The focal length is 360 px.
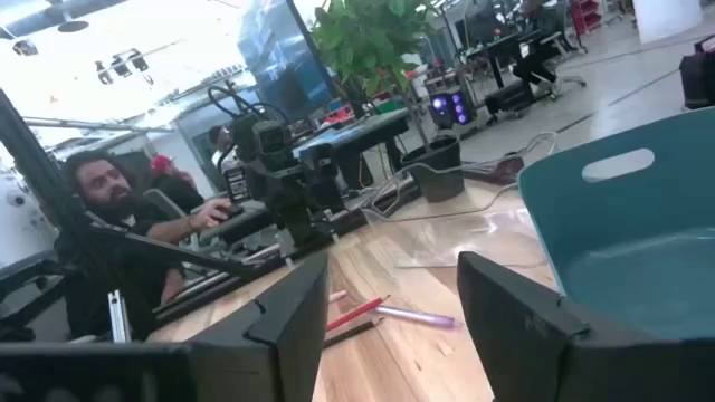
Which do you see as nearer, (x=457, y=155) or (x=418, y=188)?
(x=457, y=155)

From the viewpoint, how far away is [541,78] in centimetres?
494.7

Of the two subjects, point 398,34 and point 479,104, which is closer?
point 398,34

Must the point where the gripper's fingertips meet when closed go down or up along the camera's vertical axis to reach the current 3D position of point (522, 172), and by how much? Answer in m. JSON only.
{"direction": "up", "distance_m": 0.049}

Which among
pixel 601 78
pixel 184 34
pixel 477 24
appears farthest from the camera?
pixel 477 24

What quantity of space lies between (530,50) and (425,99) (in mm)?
1691

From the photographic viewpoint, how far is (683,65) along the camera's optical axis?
8.778 feet

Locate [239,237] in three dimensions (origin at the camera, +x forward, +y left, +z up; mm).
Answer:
(1104, 361, -104)

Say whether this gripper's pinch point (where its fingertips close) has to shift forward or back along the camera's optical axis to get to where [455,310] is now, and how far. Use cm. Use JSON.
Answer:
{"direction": "forward", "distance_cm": 29.0}

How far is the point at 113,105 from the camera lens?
158.71 inches

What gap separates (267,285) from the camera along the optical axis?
0.701 m

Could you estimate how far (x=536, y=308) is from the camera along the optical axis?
2.69 inches

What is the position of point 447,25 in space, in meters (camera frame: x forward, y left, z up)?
(5.247, -1.301, 2.591)

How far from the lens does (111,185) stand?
144.9 centimetres

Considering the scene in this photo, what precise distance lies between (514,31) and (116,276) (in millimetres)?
5429

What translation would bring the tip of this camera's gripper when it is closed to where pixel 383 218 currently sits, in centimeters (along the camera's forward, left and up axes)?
(66.4, -4.4, -1.4)

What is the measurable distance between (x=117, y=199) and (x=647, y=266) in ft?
5.514

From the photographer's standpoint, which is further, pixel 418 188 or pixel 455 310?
pixel 418 188

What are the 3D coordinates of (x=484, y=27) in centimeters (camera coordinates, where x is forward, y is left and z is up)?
(497.7, -174.5, 243.0)

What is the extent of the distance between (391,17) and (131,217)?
1404 millimetres

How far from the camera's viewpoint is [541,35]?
4.721 metres

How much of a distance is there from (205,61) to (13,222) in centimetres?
242.3

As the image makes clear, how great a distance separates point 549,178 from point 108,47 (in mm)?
4872

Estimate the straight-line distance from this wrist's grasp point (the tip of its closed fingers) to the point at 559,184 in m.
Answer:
0.321

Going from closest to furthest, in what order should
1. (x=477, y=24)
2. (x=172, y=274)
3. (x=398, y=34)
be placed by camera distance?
(x=398, y=34)
(x=172, y=274)
(x=477, y=24)

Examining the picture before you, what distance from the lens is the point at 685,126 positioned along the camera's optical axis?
1.058ft

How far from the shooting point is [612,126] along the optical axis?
9.976ft
